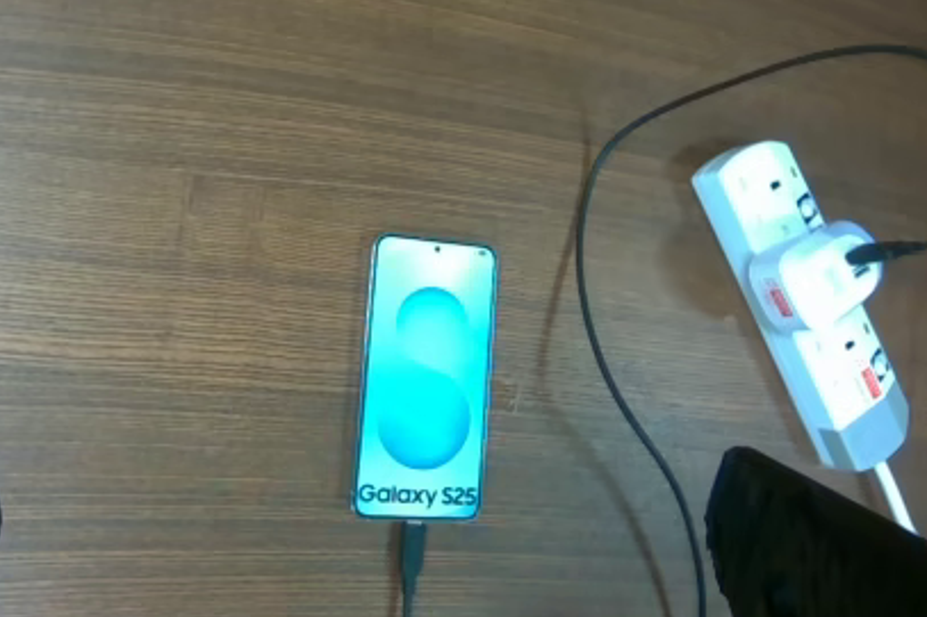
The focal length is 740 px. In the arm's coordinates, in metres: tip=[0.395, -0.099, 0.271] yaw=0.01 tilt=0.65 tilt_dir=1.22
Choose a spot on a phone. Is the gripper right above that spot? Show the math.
Phone: pixel (433, 276)
Where the gripper would land: (209, 369)
Offset right in the image ≈ 0.116 m
Offset up in the image ≈ 0.049 m
Image right, in the arm's axes = (cos(yaw), sin(yaw)) = (cos(0.01), sin(0.01)) = (1.000, 0.010)
Image up, in the arm's axes = (-sin(yaw), cos(yaw)) = (-0.010, 1.000)
Move = offset right · image right + offset up · image up = 0.116 · (1.000, 0.010) + 0.049 · (-0.010, 1.000) = (0.116, 0.050) m
Target = tip + move = (0.395, -0.099) + (0.116, 0.050) = (0.511, -0.049) m
Length of the move = √(0.116² + 0.050²) = 0.126 m
Lined up (within 0.02 m)? 0.126 ≥ 0.02, so no
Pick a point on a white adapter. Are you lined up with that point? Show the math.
White adapter: pixel (802, 288)
Where the gripper would land: (209, 369)
Offset right in the image ≈ 0.316 m
Offset up in the image ≈ 0.046 m
Image right, in the arm's axes = (cos(yaw), sin(yaw)) = (cos(0.01), sin(0.01)) = (1.000, 0.010)
Image up, in the arm's axes = (-sin(yaw), cos(yaw)) = (-0.010, 1.000)
Move = offset right · image right + offset up · image up = 0.316 · (1.000, 0.010) + 0.046 · (-0.010, 1.000) = (0.316, 0.049) m
Target = tip + move = (0.395, -0.099) + (0.316, 0.049) = (0.711, -0.050) m
Length of the move = √(0.316² + 0.049²) = 0.320 m
Lined up (within 0.02 m)? 0.320 ≥ 0.02, so no
